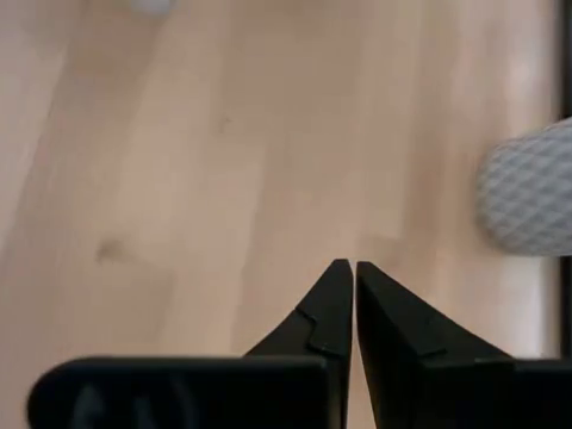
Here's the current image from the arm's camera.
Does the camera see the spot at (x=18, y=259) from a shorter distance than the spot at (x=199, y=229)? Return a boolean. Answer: True
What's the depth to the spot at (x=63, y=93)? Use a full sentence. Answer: The depth of the spot at (x=63, y=93) is 0.256 meters.
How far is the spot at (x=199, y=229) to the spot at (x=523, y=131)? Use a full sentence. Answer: As the crow flies, the spot at (x=199, y=229) to the spot at (x=523, y=131) is 0.403 meters.
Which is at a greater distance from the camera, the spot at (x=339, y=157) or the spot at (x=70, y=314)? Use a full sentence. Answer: In this photo, of the spot at (x=339, y=157) and the spot at (x=70, y=314), the more distant one is the spot at (x=339, y=157).
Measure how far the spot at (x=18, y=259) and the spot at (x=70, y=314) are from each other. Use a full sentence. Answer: The distance of the spot at (x=18, y=259) from the spot at (x=70, y=314) is about 0.042 meters.
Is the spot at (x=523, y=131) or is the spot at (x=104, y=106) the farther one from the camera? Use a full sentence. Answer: Seen from the camera, of the spot at (x=523, y=131) and the spot at (x=104, y=106) the further one is the spot at (x=523, y=131).
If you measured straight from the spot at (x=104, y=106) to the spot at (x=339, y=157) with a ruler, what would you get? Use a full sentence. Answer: The distance from the spot at (x=104, y=106) to the spot at (x=339, y=157) is 0.180 meters.
